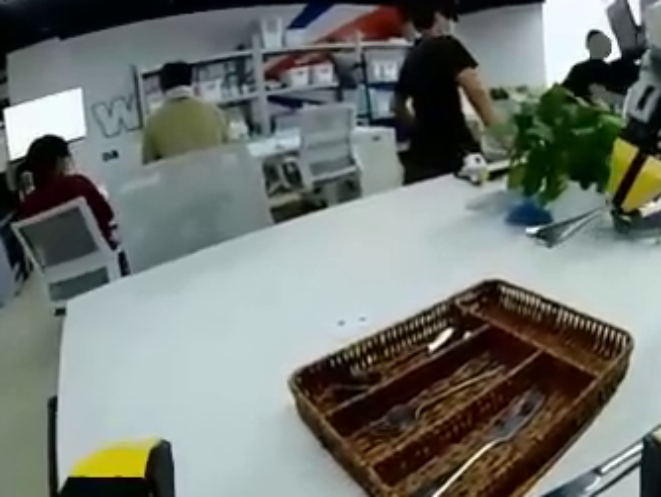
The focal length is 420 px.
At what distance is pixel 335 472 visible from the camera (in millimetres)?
378

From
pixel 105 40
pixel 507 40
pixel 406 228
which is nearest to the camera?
pixel 406 228

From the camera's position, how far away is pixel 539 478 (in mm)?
315

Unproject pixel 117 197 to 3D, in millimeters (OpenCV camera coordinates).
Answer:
(-593, -145, 1044)

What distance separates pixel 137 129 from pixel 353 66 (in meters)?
2.747

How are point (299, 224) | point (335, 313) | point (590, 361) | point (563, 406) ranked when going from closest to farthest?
point (563, 406) < point (590, 361) < point (335, 313) < point (299, 224)

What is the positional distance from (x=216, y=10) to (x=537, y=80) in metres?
4.358

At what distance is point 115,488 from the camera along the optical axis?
3.17 inches

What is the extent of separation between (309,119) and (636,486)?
2712 mm

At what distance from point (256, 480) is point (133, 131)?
5133 mm

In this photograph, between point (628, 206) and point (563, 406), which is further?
point (563, 406)

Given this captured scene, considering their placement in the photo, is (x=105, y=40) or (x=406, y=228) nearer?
(x=406, y=228)

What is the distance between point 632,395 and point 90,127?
544.3cm

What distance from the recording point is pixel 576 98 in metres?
0.745

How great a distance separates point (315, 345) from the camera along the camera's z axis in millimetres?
599

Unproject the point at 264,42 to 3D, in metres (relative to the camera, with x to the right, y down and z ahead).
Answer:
(-0.893, -2.541, 4.713)

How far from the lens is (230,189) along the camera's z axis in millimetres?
1185

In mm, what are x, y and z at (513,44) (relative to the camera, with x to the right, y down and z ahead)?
(2516, -2988, 5080)

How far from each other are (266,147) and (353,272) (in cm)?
254.2

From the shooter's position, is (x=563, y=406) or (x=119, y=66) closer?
(x=563, y=406)

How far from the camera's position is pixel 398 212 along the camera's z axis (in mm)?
1135

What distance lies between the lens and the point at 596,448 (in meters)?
0.323

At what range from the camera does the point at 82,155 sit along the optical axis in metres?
4.378
